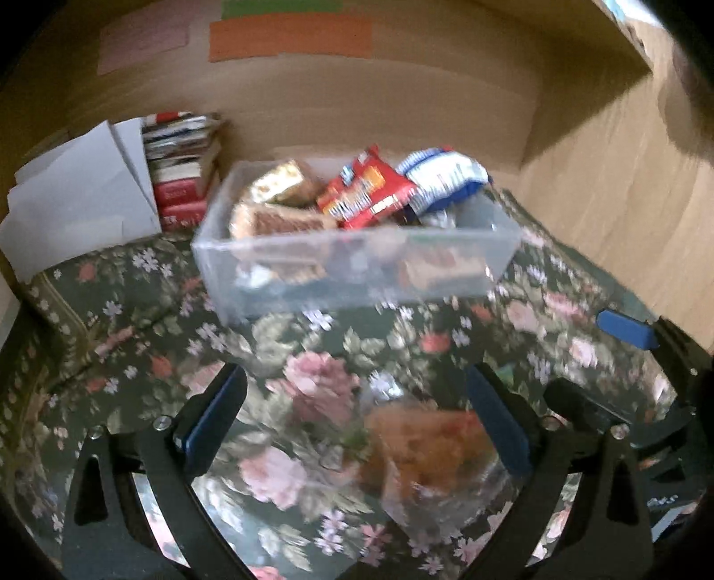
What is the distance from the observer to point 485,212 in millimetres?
249

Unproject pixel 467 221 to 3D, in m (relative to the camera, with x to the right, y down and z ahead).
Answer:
(0.120, -0.074, 0.277)

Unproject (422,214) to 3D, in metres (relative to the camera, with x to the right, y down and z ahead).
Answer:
(0.063, -0.072, 0.254)

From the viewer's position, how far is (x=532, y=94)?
31.0 cm

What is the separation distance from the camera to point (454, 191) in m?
0.233

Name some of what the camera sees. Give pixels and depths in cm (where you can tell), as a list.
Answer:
- red pack [364, 191]: 21.8 cm
- blue-and-white pack [441, 178]: 22.9 cm
- clear plastic bin [357, 267]
- floral cloth [133, 357]: 15.5 cm

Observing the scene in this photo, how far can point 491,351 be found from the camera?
20.0cm

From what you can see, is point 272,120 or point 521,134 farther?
point 521,134

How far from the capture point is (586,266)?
1.014ft

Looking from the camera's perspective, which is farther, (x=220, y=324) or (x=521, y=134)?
(x=521, y=134)

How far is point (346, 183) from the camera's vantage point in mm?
244

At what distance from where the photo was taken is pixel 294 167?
0.237 meters

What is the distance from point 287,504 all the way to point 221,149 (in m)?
0.387

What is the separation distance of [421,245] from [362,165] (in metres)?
0.106

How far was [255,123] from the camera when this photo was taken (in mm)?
293

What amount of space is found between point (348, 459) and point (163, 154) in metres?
0.301

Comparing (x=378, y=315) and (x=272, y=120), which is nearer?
(x=378, y=315)

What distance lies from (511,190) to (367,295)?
16.81 inches
